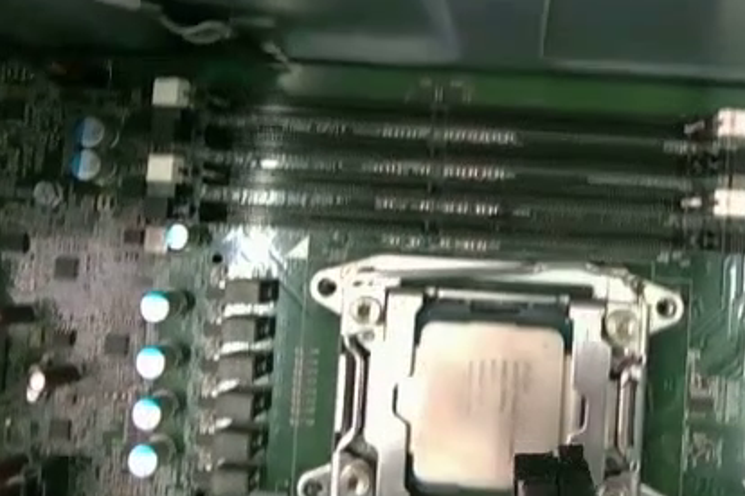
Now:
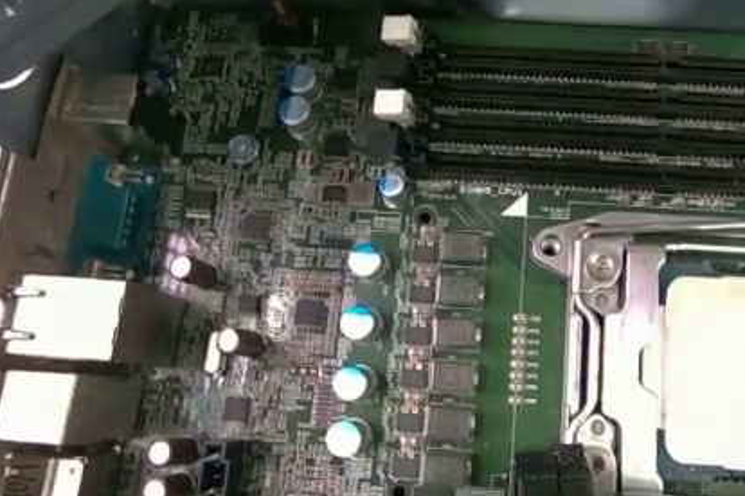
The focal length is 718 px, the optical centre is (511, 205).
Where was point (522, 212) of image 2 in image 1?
[304, 254]
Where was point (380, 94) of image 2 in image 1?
[152, 161]
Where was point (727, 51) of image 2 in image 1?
[501, 95]
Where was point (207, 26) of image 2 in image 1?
[6, 67]
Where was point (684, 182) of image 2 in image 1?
[452, 226]
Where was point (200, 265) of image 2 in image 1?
[17, 307]
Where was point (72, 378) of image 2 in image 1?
out of view
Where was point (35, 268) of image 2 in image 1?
out of view
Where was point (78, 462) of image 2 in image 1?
out of view
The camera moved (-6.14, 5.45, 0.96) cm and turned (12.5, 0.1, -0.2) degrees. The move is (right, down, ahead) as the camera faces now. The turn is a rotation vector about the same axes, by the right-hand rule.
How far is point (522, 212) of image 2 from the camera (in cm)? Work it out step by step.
In image 1: (304, 254)
Lens distortion: small
Without the rotation = (304, 254) rotated by (-12.5, -0.1, 0.2) degrees = (294, 416)
Parallax in x = 294 − 522 = -228 px
Pixels from centre = 294 − 511 = -217 px
Depth = (focal length × move right − pixels from centre × move ahead) ÷ parallax = (718 × (-6.14) − (-217) × 0.96) ÷ (-228) = (-4408.52 − (-208.32)) ÷ (-228) = -4200.2 ÷ (-228) = 18.4 cm
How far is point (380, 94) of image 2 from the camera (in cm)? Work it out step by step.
In image 1: (152, 161)
Lens distortion: small
Without the rotation = (152, 161) rotated by (-12.5, -0.1, 0.2) degrees = (147, 317)
Parallax in x = 147 − 380 = -233 px
Pixels from centre = 147 − 511 = -364 px
Depth = (focal length × move right − pixels from centre × move ahead) ÷ parallax = (718 × (-6.14) − (-364) × 0.96) ÷ (-233) = (-4408.52 − (-349.44)) ÷ (-233) = -4059.08 ÷ (-233) = 17.4 cm
